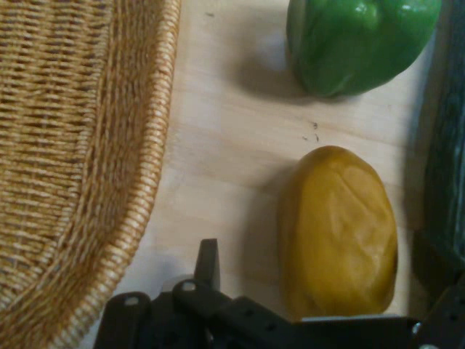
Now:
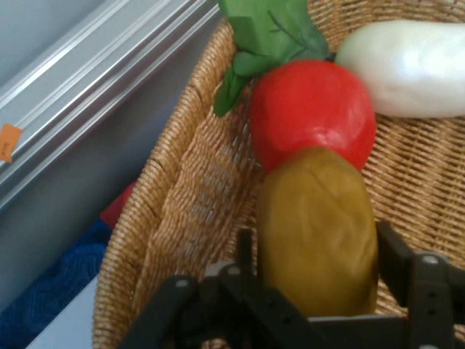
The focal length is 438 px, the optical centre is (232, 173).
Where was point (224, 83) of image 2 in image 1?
out of view
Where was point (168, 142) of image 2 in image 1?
out of view
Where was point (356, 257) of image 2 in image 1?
moved
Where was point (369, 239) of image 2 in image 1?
moved
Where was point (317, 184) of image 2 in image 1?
moved
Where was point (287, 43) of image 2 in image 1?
out of view
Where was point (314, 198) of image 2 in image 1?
moved
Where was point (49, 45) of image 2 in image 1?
out of view
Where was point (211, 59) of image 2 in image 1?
out of view
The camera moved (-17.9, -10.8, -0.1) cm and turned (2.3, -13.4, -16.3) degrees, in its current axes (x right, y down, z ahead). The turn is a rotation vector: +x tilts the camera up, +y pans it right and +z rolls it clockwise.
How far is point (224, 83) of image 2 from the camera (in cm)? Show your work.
Same point in image 1: out of view, so can't triangulate
Depth ~ 24.4 cm
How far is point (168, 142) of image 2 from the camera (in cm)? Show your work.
Same point in image 1: out of view, so can't triangulate
Depth ~ 21.3 cm
